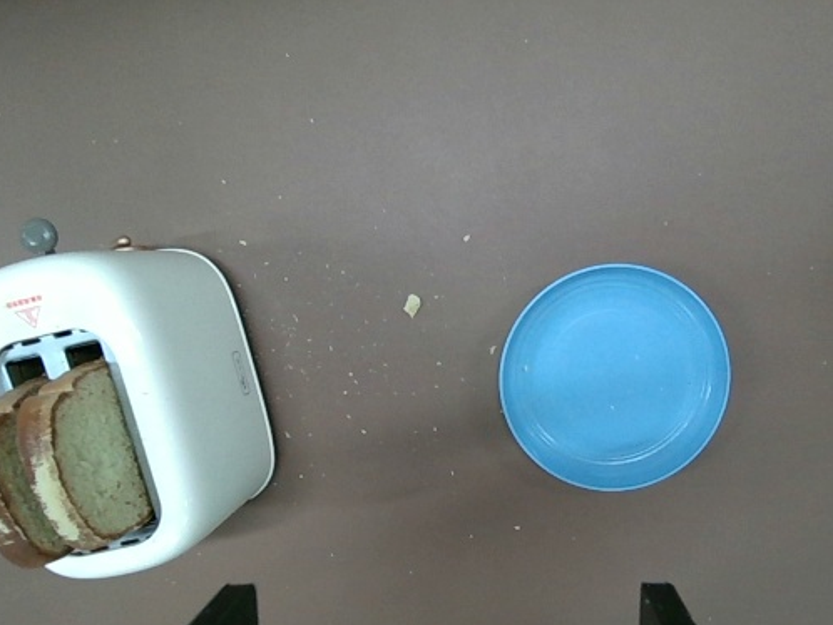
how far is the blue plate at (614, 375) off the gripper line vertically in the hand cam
Up by 0.007 m

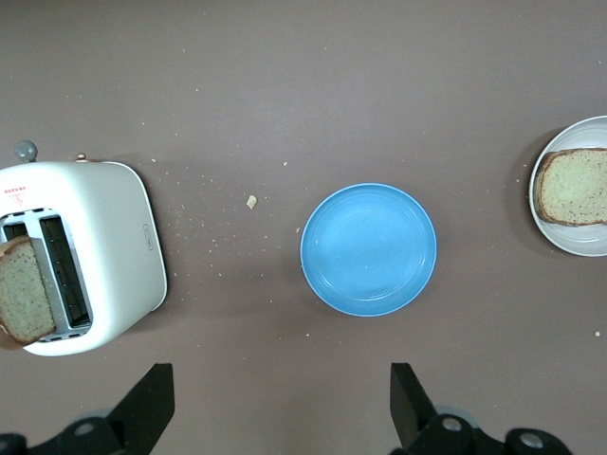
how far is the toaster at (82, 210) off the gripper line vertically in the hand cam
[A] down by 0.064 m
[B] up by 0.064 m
[B]

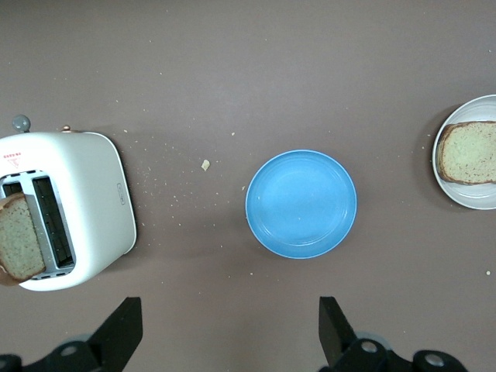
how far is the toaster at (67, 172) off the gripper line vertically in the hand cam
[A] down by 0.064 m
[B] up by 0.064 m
[B]

